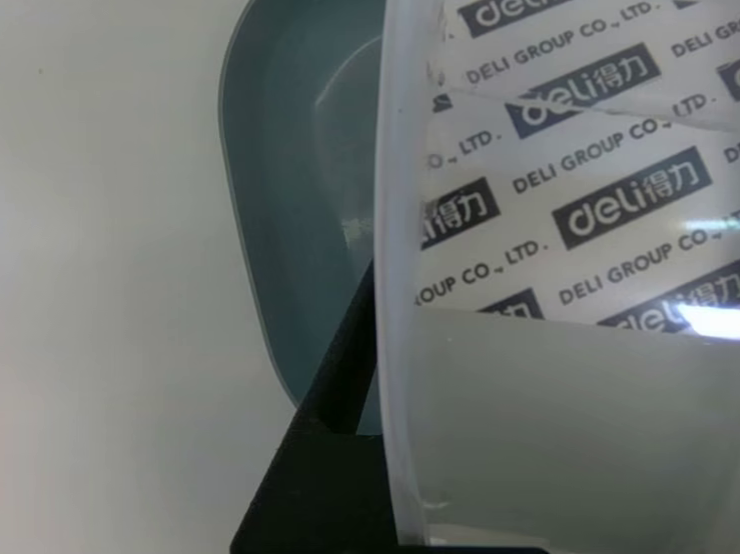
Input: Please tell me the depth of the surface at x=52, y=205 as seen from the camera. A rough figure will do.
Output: About 20cm.
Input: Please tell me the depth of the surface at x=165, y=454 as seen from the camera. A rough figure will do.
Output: About 20cm.
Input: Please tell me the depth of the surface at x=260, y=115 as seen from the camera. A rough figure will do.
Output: About 17cm.
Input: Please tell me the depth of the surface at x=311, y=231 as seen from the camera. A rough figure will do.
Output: About 18cm.
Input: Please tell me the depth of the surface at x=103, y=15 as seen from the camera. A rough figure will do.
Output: About 19cm.
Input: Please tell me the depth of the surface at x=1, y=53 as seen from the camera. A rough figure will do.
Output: About 20cm.
